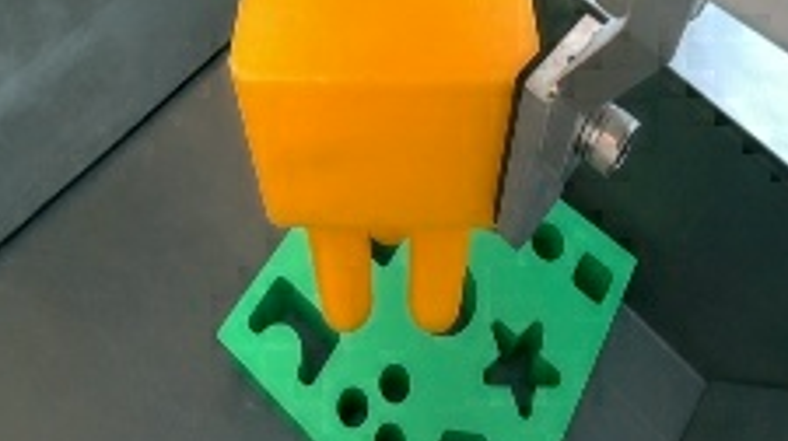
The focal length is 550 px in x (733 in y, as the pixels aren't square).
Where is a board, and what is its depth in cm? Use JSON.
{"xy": [432, 376], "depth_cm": 38.8}
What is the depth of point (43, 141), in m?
0.48
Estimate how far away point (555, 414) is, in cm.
38.0
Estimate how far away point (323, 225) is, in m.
0.14
